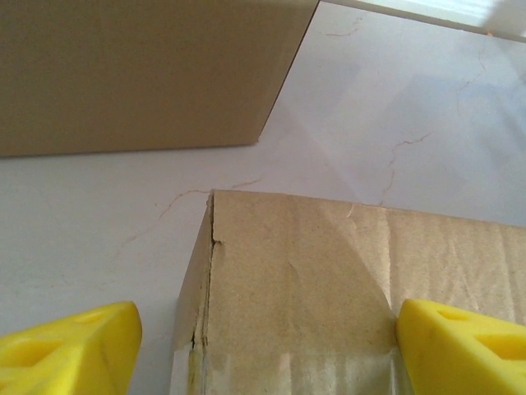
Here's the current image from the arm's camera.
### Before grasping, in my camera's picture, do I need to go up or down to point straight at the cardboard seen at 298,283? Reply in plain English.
In the picture, up.

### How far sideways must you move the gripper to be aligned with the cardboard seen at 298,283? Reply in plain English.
For the cardboard seen at 298,283: 0.8 cm to the right.

